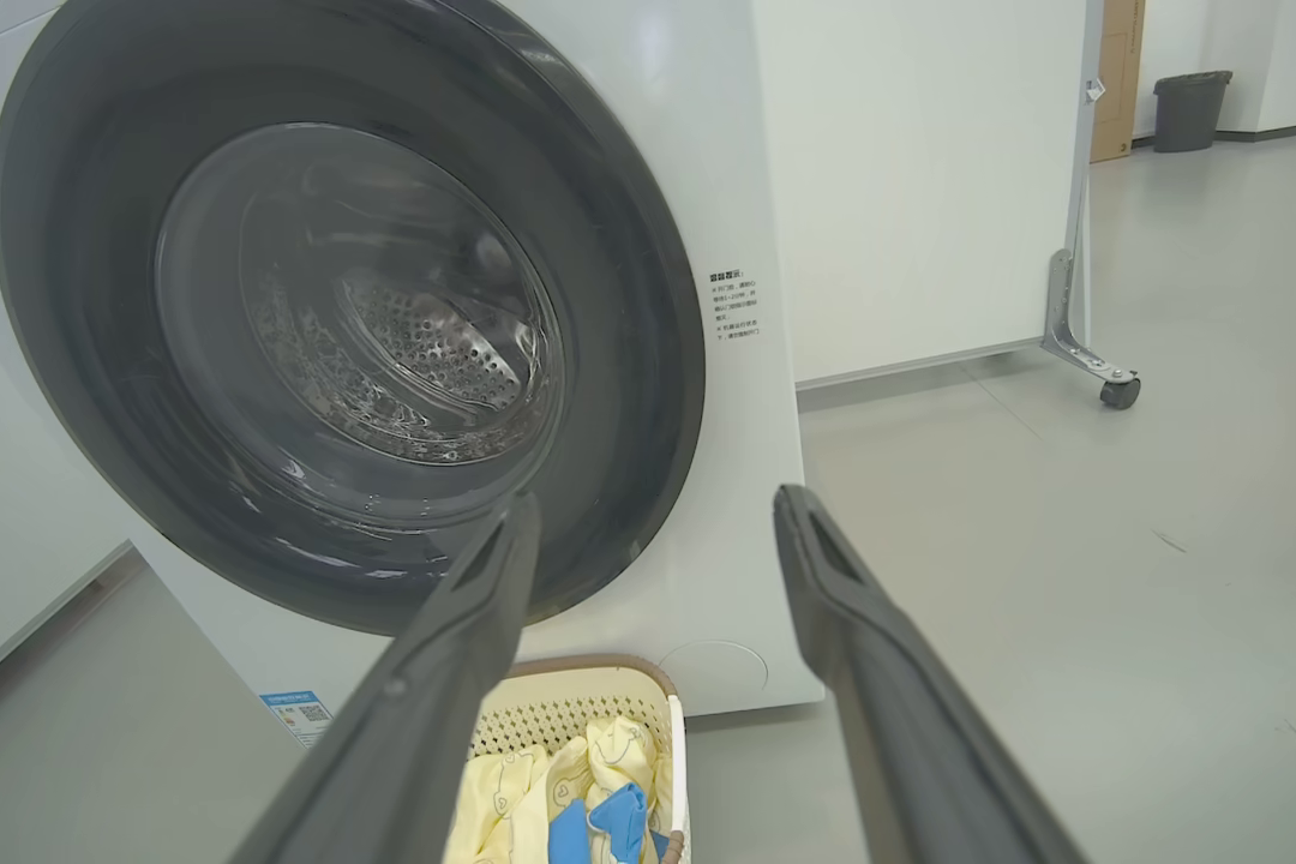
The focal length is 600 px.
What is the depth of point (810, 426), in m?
1.108
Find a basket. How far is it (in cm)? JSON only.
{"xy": [576, 709], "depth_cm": 56.7}
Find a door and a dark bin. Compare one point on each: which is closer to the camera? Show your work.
Door: pixel (348, 311), depth ~ 45.4 cm
Dark bin: pixel (1192, 107), depth ~ 259.6 cm
Comparison: 45.4 < 259.6
Closer: door
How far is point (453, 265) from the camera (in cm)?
41.7
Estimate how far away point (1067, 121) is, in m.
0.922
